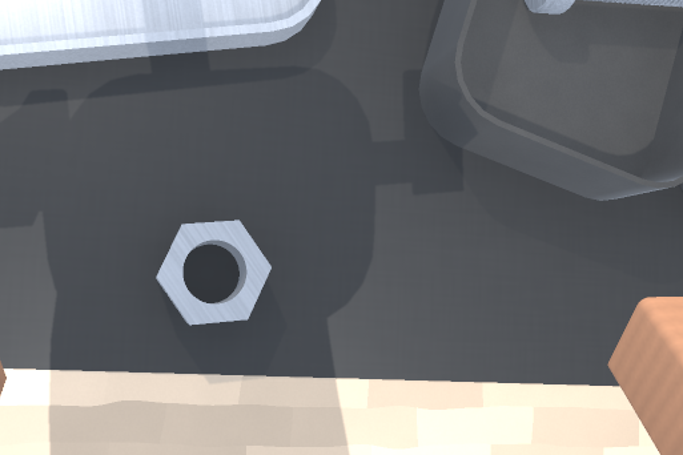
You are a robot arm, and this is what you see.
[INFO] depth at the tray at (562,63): 248 millimeters
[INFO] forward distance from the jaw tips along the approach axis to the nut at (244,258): 88 millimeters
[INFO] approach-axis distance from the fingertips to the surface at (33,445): 53 millimeters
